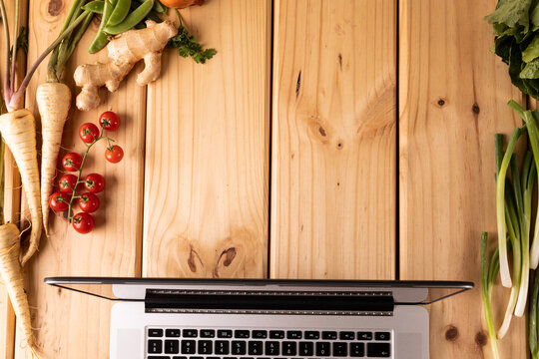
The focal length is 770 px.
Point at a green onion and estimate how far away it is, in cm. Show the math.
Pixel: (502, 209)
Opposite edges: (502, 283), (514, 130)
Size in the image = sqrt((514 - 502)^2 + (283 - 130)^2) = 153 px
Actual size ≈ 15.8 cm
Distance = focal length * actual size / size in the image = 770 * 15.8 / 153 = 79.5 cm
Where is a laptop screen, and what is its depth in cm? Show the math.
Pixel: (263, 289)
Opposite edges: (44, 280), (472, 286)
Size in the image = sqrt((472 - 44)^2 + (286 - 280)^2) = 428 px
Actual size ≈ 41.4 cm
Distance = focal length * actual size / size in the image = 770 * 41.4 / 428 = 74.5 cm
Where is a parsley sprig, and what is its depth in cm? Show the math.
Pixel: (190, 45)
Opposite edges: (175, 9), (205, 60)
Size in the image = sqrt((205 - 175)^2 + (60 - 9)^2) = 59 px
Actual size ≈ 6.2 cm
Distance = focal length * actual size / size in the image = 770 * 6.2 / 59 = 80.9 cm
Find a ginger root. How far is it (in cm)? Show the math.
Pixel: (124, 62)
Opposite edges: (77, 97), (175, 26)
Size in the image = sqrt((175 - 77)^2 + (97 - 26)^2) = 121 px
Actual size ≈ 12.6 cm
Distance = focal length * actual size / size in the image = 770 * 12.6 / 121 = 80.2 cm
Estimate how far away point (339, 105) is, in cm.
82.1
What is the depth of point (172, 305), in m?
0.747
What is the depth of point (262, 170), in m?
0.820
